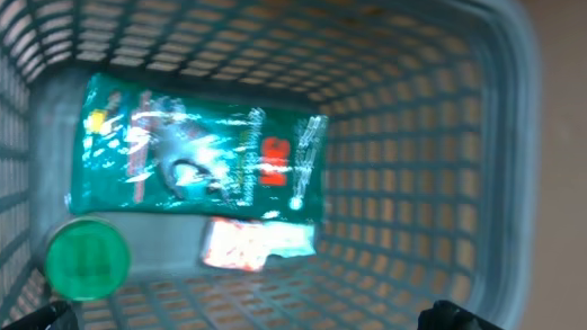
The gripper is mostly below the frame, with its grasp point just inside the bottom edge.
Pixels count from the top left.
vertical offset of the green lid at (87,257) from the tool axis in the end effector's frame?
0.108 m down
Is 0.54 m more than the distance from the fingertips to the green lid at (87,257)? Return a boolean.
True
